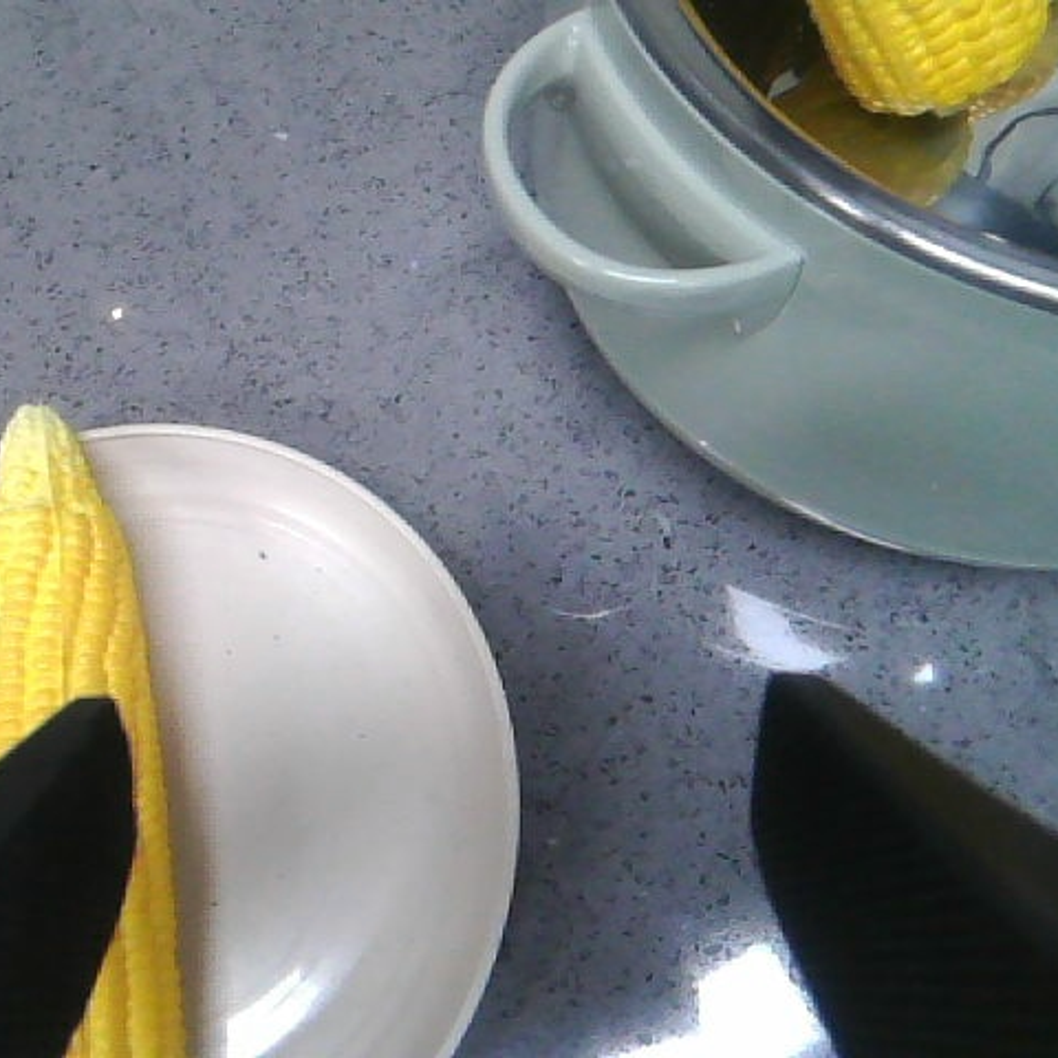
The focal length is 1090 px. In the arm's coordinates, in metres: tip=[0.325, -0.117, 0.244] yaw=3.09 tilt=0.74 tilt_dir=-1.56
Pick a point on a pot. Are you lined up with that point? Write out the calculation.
Pot: at (924, 362)
Spot straight below the gripper: (470, 830)
Error right in the image ≈ 0.088 m
Error up in the image ≈ 0.082 m
Image right, in the arm's axes = (cos(yaw), sin(yaw)) = (cos(3.09), sin(3.09)) = (-0.999, 0.052)
Image up, in the arm's axes = (-sin(yaw), cos(yaw)) = (-0.052, -0.999)
Move = error right × image right + error up × image up = 0.088 × (-0.999, 0.052) + 0.082 × (-0.052, -0.999) = (-0.092, -0.077) m
Goal = tip + move = (0.325, -0.117) + (-0.092, -0.077) = (0.233, -0.194) m
Length of the move = √((-0.092)² + (-0.077)²) = 0.120 m
Lined up (within 0.02 m)? 0.120 ≥ 0.02, so no
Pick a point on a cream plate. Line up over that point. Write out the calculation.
Cream plate: at (338, 728)
Spot straight below the gripper: (470, 830)
Error right in the image ≈ -0.034 m
Error up in the image ≈ 0.026 m
Image right, in the arm's axes = (cos(yaw), sin(yaw)) = (cos(3.09), sin(3.09)) = (-0.999, 0.052)
Image up, in the arm's axes = (-sin(yaw), cos(yaw)) = (-0.052, -0.999)
Move = error right × image right + error up × image up = -0.034 × (-0.999, 0.052) + 0.026 × (-0.052, -0.999) = (0.033, -0.028) m
Goal = tip + move = (0.325, -0.117) + (0.033, -0.028) = (0.358, -0.145) m
Length of the move = √(0.033² + (-0.028)²) = 0.043 m
Lined up before the move (within 0.02 m)? 0.043 ≥ 0.02, so no
